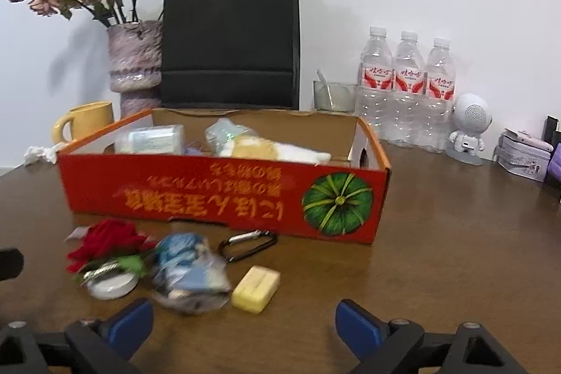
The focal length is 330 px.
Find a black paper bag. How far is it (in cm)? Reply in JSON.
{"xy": [230, 37], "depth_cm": 50.7}
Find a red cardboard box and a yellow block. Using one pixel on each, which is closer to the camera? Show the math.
Red cardboard box: pixel (228, 199), depth ≈ 28.5 cm
Yellow block: pixel (256, 288), depth ≈ 21.5 cm
Comparison: 21.5 < 28.5
Closer to the camera: yellow block
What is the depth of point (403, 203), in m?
0.355
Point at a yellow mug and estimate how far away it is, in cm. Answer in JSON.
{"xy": [87, 120], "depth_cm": 55.7}
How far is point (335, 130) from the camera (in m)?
0.448
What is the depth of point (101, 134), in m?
0.378
